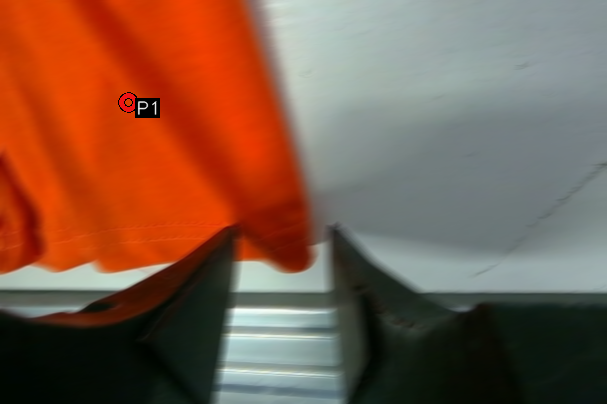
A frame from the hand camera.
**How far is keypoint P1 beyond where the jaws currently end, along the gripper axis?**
3.1 cm

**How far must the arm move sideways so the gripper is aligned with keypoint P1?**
left by 5.5 cm

